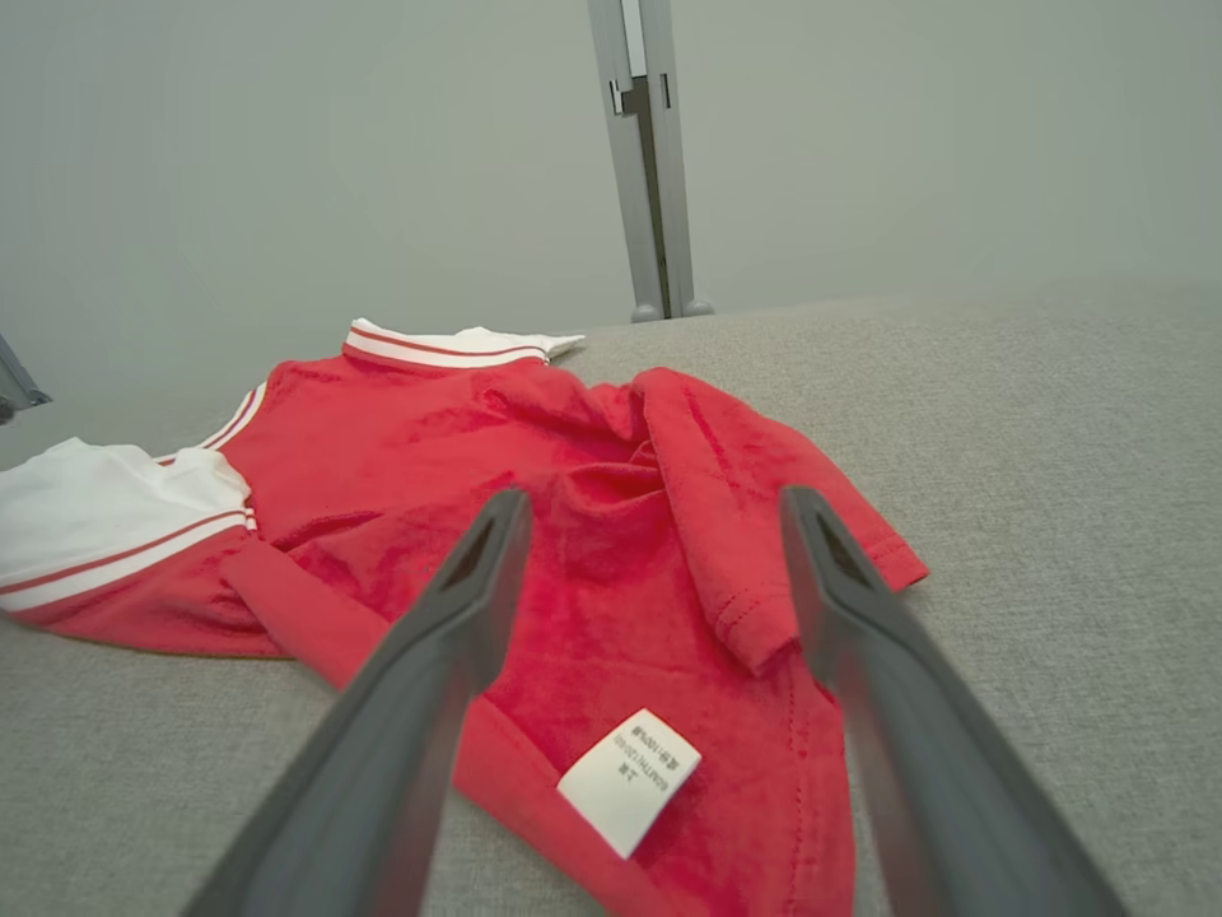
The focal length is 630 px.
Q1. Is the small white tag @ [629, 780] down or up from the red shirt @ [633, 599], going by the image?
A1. down

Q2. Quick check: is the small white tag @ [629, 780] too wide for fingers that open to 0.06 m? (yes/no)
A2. No

